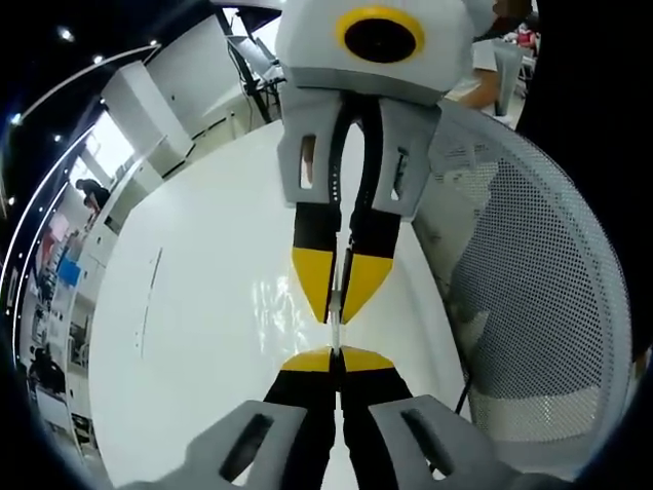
Determine the distance from the point at 377,185 to the white table at 194,307. Answer in cm.
37.0 cm
Depth of the point at 196,98 from the viewer (cm)?
308.1 cm
For this image, determine the depth of the white table at 194,307. Answer in cm.
32.5 cm
Could you tell me how far apart the point at 274,349 and the point at 196,98 really are (cm)?
496.8 cm
please estimate depth for the point at 274,349
Answer in cm.
24.9 cm
Work out which of the point at 487,301 and the point at 390,265 is closer to the camera.
the point at 390,265
